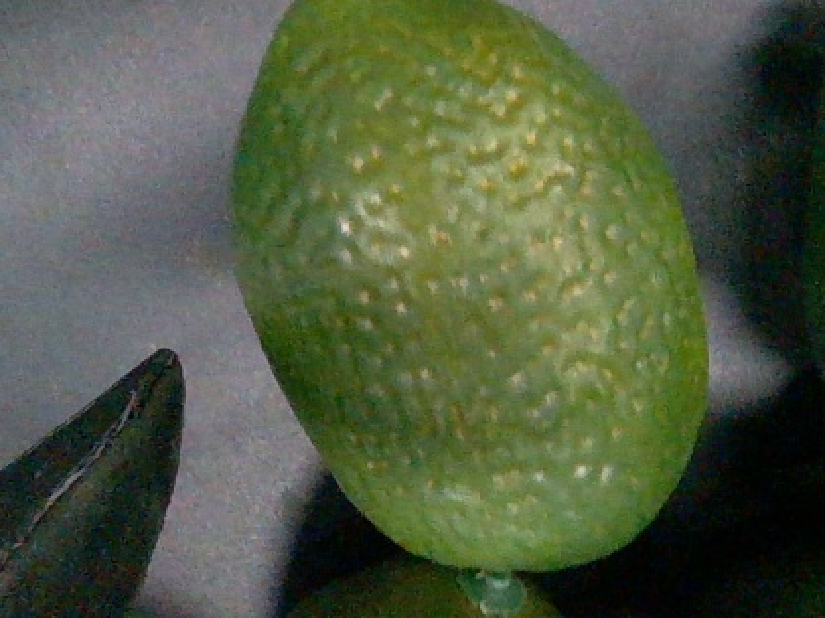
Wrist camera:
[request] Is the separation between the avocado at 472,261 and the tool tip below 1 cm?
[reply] No
